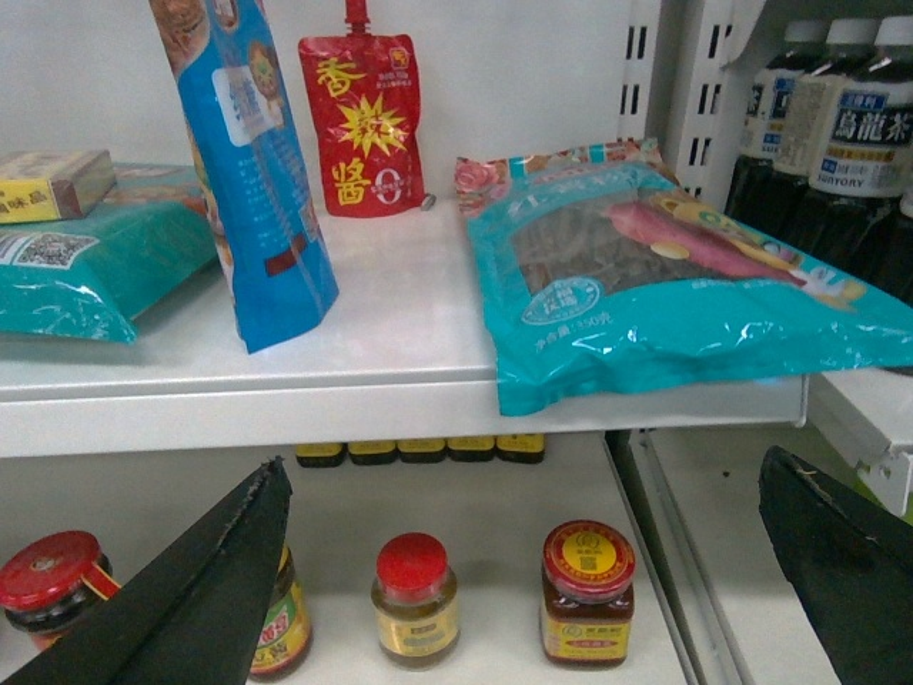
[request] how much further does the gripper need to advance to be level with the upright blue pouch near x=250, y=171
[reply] 0.209 metres along the approach axis.
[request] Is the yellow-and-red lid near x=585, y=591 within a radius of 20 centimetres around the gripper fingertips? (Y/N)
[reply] N.
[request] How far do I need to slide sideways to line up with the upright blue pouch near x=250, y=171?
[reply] Around 0.112 metres left.
